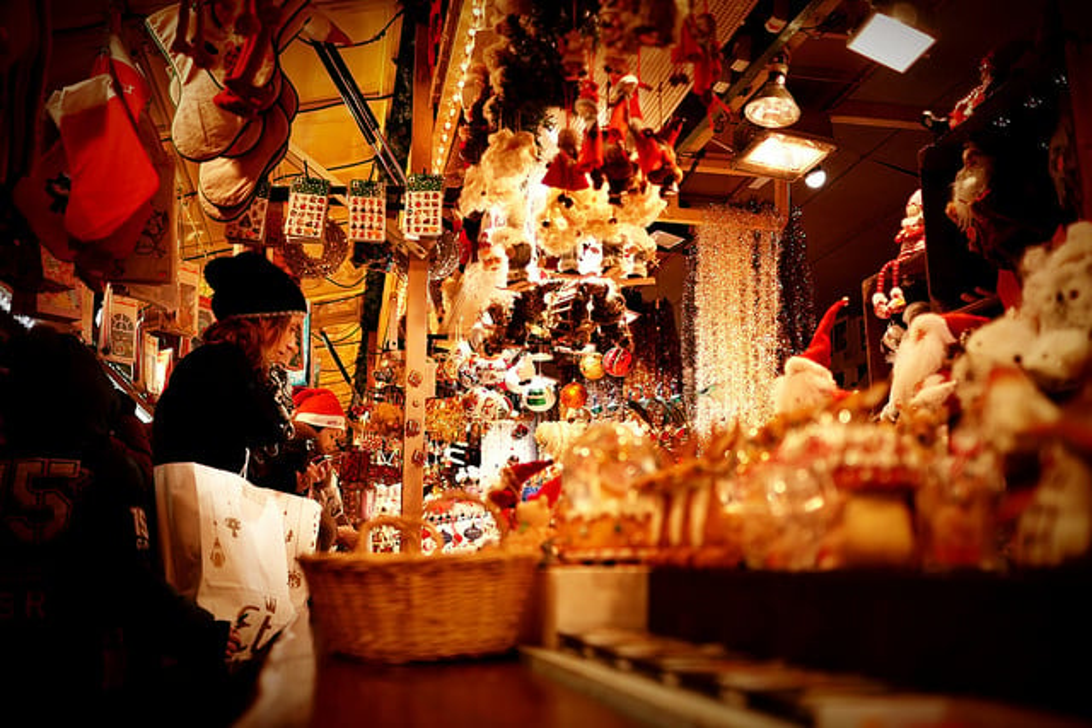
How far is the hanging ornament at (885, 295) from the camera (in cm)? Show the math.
Edge pixels: (883, 265), (890, 318)
Physical span ~ 24.2 cm
Span in pixels = sqrt((890 - 883)**2 + (318 - 265)**2) = 53 px
Focal length ~ 770 px
Distance = focal length * physical span / span in pixels = 770 * 24.2 / 53 = 351.6 cm
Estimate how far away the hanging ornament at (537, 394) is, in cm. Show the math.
Edge pixels: (539, 375), (539, 413)
Physical span ~ 27.6 cm
Span in pixels = 413 - 375 = 38 px
Distance = focal length * physical span / span in pixels = 770 * 27.6 / 38 = 559.3 cm
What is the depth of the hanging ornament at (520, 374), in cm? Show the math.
Edge pixels: (531, 357), (507, 389)
Physical span ~ 28.8 cm
Span in pixels = sqrt((531 - 507)**2 + (389 - 357)**2) = 40 px
Distance = focal length * physical span / span in pixels = 770 * 28.8 / 40 = 554.4 cm
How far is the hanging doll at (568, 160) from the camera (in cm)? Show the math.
Edge pixels: (566, 127), (566, 194)
Physical span ~ 19.8 cm
Span in pixels = 194 - 127 = 67 px
Distance = focal length * physical span / span in pixels = 770 * 19.8 / 67 = 227.6 cm
